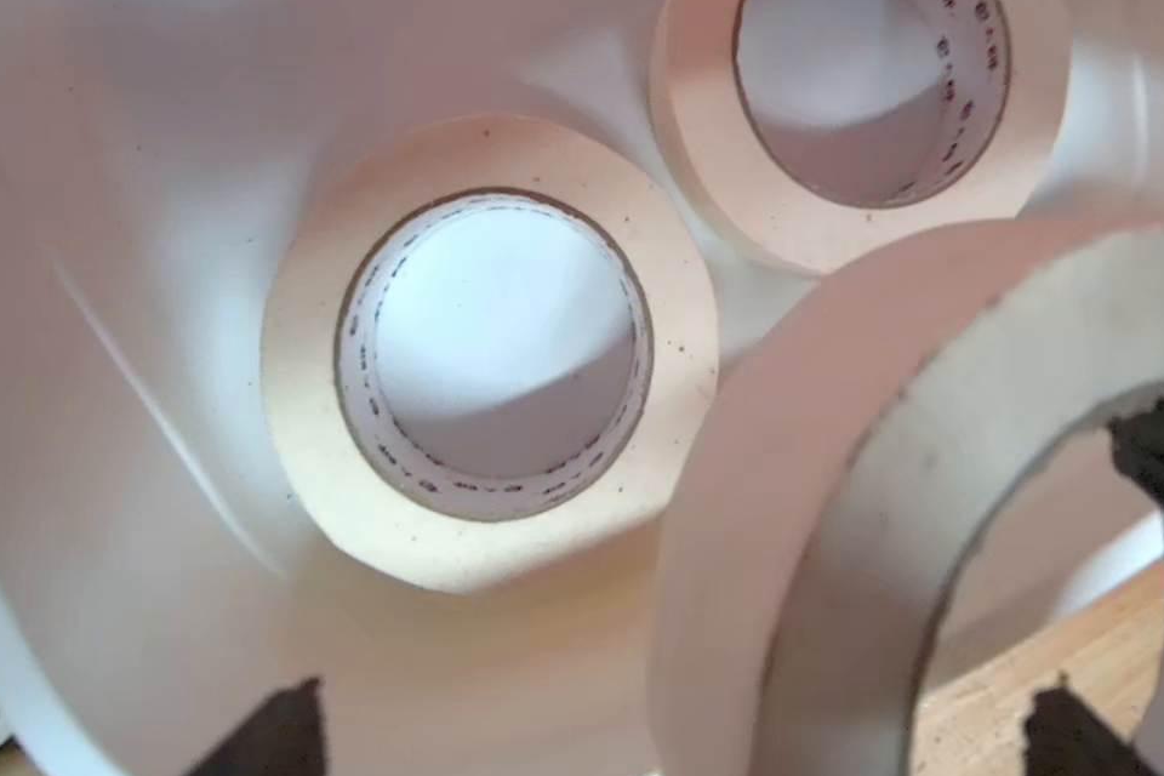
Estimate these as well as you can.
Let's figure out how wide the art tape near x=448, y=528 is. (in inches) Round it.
about 4in
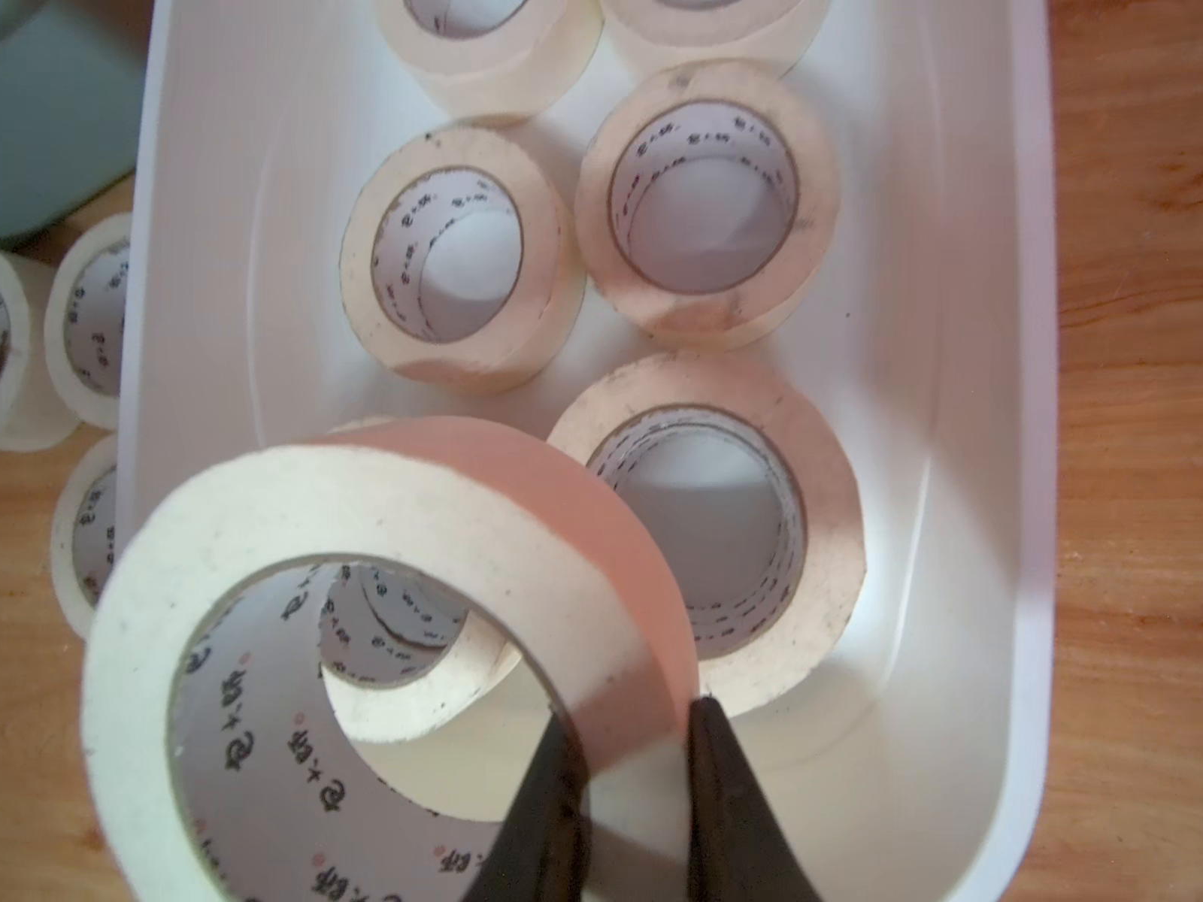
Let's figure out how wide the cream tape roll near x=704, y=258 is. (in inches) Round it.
about 5in
